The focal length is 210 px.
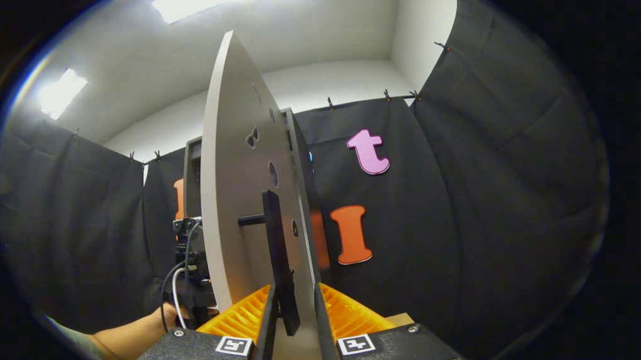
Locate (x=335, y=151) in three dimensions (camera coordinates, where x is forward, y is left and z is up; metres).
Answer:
(1.133, -0.090, 0.180)

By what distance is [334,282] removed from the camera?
87.6cm

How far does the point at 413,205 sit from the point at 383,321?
1011 mm

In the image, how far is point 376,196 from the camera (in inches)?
40.26

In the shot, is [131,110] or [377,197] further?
[131,110]

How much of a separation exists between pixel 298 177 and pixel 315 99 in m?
1.664

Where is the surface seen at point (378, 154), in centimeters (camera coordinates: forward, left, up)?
(111.0, -33.0, 16.6)

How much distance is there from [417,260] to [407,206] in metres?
0.318

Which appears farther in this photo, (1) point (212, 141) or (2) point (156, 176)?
(2) point (156, 176)

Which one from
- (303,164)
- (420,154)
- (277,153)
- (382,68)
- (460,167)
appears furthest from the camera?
(382,68)

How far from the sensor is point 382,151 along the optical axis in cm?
111.5

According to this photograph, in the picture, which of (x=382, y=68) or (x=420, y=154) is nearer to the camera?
(x=420, y=154)

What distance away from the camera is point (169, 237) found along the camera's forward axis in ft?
2.772

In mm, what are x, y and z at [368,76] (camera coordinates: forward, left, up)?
(2030, -590, 1357)

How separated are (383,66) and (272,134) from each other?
249.4cm

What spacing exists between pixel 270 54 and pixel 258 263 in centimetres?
252.9

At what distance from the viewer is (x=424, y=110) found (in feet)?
3.642

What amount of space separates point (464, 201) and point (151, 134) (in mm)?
3003

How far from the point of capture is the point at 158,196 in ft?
3.074

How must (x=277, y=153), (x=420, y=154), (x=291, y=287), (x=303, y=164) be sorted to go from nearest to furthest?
1. (x=291, y=287)
2. (x=277, y=153)
3. (x=303, y=164)
4. (x=420, y=154)

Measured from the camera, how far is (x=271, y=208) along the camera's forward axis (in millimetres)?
146

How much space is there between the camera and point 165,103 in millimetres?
1910

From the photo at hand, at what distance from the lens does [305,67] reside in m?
2.152
